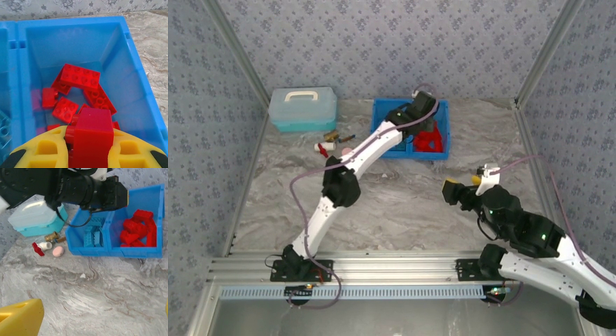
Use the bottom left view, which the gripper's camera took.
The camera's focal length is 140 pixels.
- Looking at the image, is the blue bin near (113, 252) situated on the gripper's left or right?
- Right
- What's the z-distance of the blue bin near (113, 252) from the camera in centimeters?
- 42.4 cm
